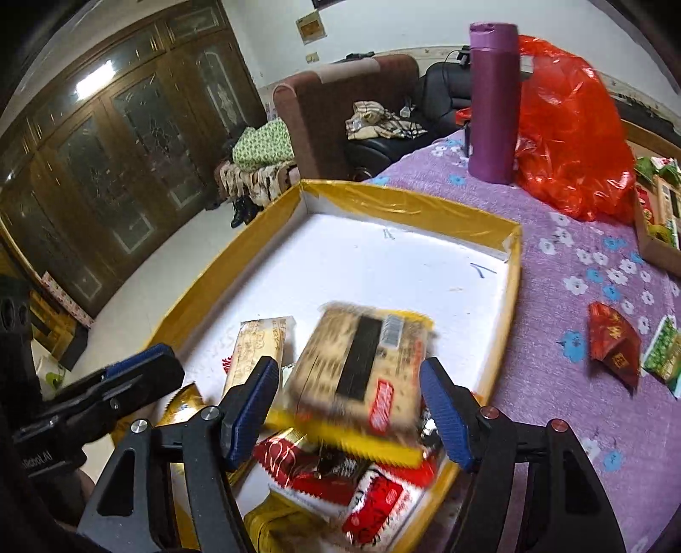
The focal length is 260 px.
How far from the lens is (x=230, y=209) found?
2.239 metres

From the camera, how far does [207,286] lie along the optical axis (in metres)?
0.212

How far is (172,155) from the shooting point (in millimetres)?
1990

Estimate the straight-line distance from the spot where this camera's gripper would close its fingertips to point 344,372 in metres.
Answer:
0.008

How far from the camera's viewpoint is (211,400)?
173 millimetres

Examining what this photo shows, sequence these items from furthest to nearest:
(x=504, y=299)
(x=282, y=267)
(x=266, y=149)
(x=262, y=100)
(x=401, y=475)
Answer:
(x=262, y=100)
(x=266, y=149)
(x=282, y=267)
(x=504, y=299)
(x=401, y=475)

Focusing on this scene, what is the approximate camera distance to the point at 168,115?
5.652 feet

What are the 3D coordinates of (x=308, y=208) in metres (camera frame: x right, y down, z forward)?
(-0.044, -0.096, 0.284)

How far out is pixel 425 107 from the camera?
1.168 meters

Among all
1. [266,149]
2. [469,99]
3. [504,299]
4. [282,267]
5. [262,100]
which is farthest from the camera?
[262,100]

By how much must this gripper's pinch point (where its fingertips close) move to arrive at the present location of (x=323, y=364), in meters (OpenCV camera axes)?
(-0.014, 0.003, 0.010)

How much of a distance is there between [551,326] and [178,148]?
3.085 metres

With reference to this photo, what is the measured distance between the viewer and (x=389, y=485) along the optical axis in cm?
11.4

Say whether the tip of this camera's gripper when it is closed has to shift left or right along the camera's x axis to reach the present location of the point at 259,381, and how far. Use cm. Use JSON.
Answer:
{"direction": "left", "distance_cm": 3.5}

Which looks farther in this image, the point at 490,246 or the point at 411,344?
the point at 490,246

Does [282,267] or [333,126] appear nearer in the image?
[282,267]

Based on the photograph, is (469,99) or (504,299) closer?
(504,299)

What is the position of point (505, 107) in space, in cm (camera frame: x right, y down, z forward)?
(17.9, -21.1, 20.1)

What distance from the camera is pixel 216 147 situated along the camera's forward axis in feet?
7.634

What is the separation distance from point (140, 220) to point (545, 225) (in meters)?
3.052

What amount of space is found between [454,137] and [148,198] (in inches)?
112.70

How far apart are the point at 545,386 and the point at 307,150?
1.276 meters

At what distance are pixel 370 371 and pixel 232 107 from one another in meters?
3.244

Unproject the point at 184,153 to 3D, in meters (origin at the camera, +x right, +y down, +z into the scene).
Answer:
(-1.723, -1.480, 2.091)

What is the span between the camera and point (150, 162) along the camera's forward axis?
1835 millimetres

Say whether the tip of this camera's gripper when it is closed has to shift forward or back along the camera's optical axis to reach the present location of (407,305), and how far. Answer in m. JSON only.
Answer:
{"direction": "forward", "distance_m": 0.064}

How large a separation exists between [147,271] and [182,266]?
24.53 inches
